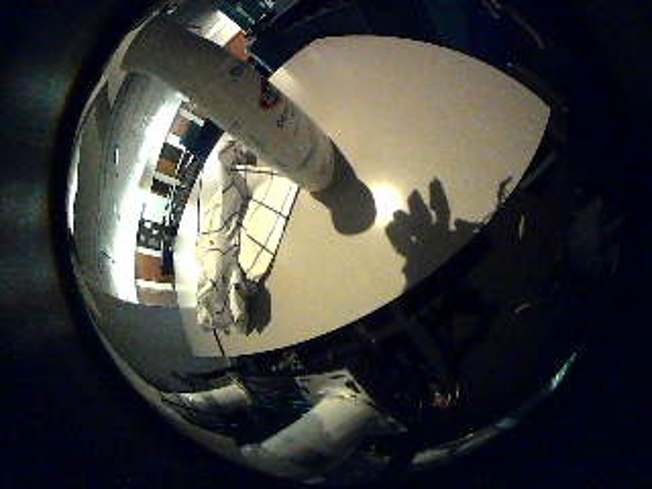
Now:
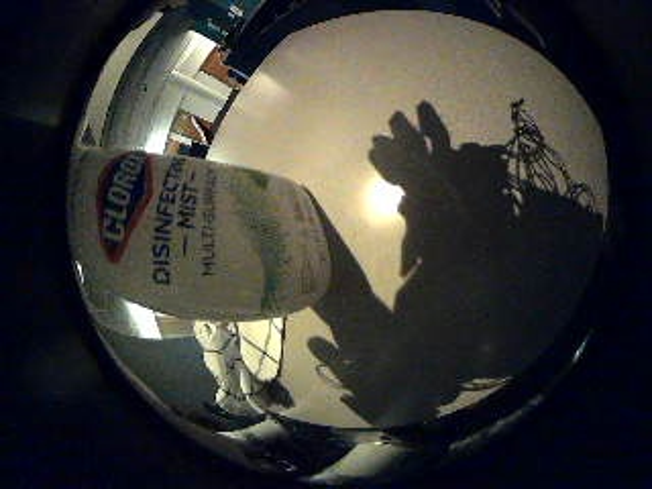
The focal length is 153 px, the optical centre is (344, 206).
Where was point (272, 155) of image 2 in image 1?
hidden
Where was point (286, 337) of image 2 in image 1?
[288, 224]
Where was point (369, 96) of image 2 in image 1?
[363, 93]
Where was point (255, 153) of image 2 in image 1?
hidden
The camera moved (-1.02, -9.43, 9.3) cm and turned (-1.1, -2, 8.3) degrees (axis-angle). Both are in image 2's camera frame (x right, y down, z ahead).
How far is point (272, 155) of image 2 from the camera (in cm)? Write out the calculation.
Match in image 1: hidden, so can't triangulate
Estimated depth ≈ 16.6 cm
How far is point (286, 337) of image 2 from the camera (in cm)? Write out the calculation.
Match in image 1: (288, 224)
Lens distortion: too large to triangulate
Estimated depth ≈ 11.1 cm
